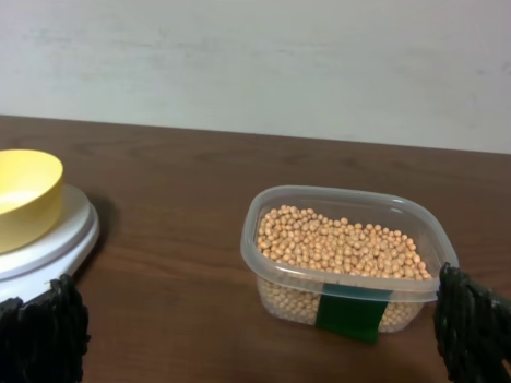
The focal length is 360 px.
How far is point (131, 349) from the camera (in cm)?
26.5
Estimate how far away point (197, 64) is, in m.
0.575
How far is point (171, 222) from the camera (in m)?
0.401
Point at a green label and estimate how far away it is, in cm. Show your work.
Pixel: (348, 316)
Edges: (320, 302), (380, 317)
Size in pixels = √((380 - 320)² + (317 - 302)²) = 62 px
True size ≈ 4.6 cm
Distance = focal length × true size / size in pixels = 360 × 4.6 / 62 = 26.7 cm
